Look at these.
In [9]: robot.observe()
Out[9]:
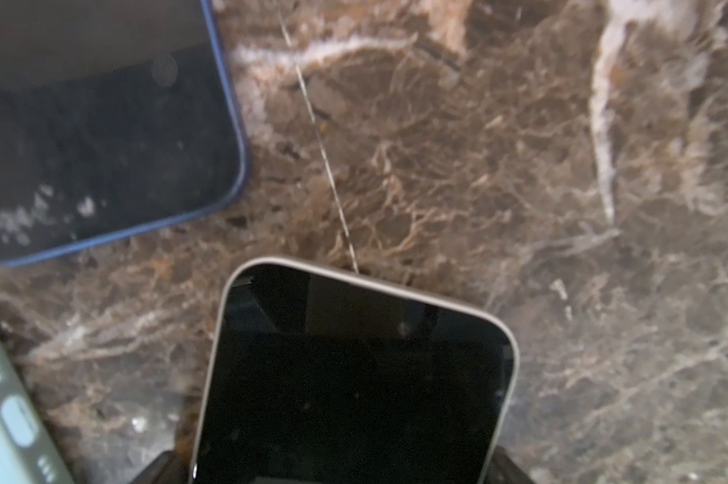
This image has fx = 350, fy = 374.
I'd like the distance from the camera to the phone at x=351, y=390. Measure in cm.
8.6 centimetres.
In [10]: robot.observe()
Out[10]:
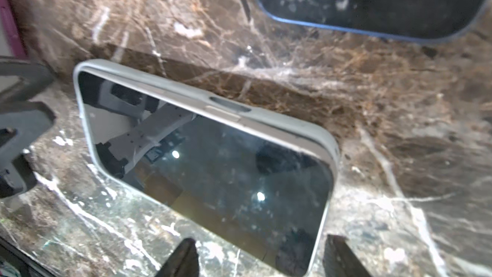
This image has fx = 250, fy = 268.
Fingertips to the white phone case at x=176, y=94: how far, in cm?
7.4 centimetres.
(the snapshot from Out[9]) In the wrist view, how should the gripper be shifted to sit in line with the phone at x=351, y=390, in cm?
0.6 centimetres right; 2.3 centimetres up.
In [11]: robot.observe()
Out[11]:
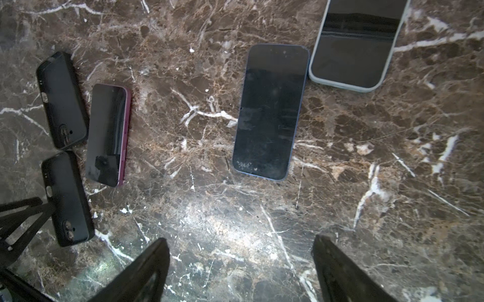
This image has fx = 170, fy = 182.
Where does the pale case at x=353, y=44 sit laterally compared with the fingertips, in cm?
12.0 centimetres right.
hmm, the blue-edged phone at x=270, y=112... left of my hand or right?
Right.
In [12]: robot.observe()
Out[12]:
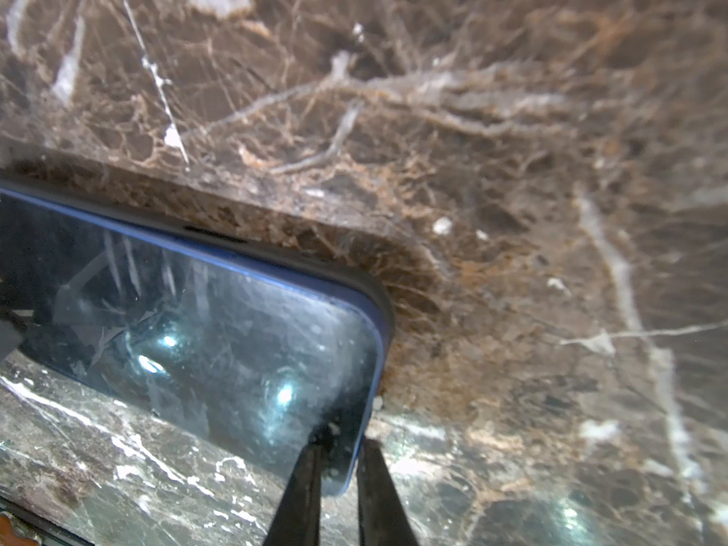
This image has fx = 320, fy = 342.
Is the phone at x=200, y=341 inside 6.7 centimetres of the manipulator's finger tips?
Yes.
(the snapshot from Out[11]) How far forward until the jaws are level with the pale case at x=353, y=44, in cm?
14.3 centimetres.
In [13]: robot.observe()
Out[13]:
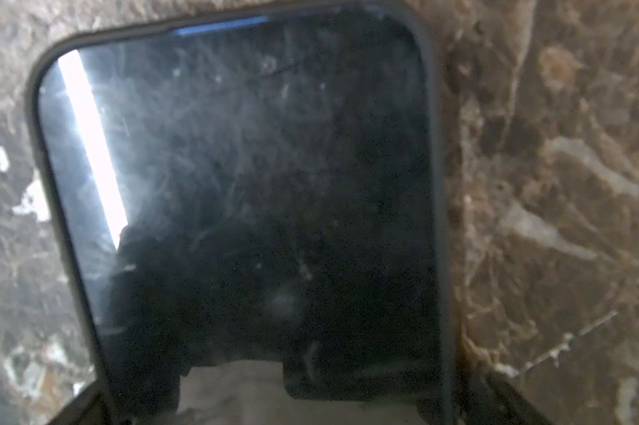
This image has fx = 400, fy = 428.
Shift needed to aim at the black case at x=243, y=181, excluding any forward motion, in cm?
0.9 centimetres left; 4.7 centimetres up.
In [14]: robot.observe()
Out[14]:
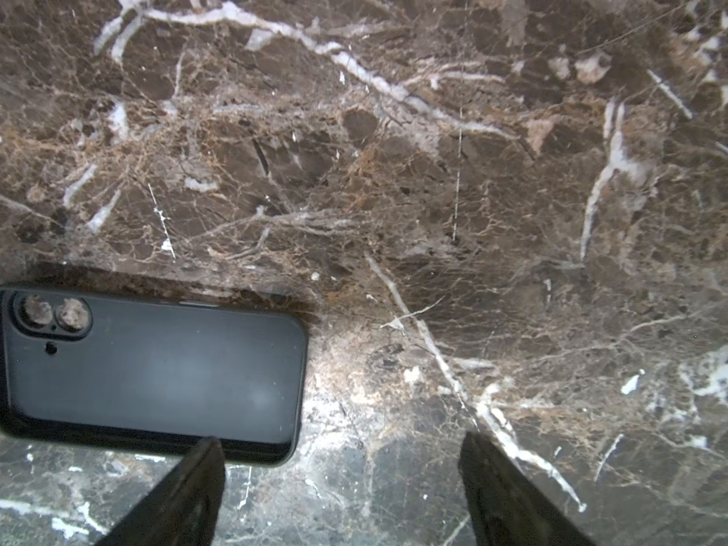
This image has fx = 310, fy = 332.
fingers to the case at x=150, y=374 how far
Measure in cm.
11.5 centimetres.
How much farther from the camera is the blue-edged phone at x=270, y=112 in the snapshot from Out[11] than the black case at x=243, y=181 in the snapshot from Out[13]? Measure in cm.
11.9 centimetres.
